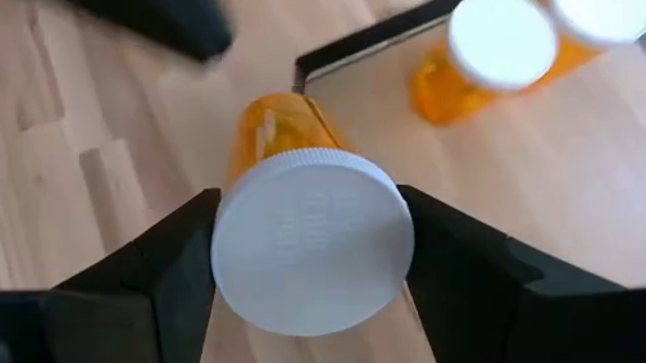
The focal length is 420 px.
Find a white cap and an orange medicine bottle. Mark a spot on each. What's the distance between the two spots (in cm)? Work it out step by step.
White cap: at (313, 236), depth ≈ 8.8 cm
Orange medicine bottle: at (492, 59), depth ≈ 16.3 cm
Gap in the image plane ≈ 9.3 cm
Depth gap = 16.3 − 8.8 = 7.5 cm
Straight-line distance = √(gap in the image plane² + depth gap²) = √(9.3² + 7.5²) = 11.9 cm
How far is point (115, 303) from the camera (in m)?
0.05
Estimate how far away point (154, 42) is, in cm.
9.6
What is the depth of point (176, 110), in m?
0.38
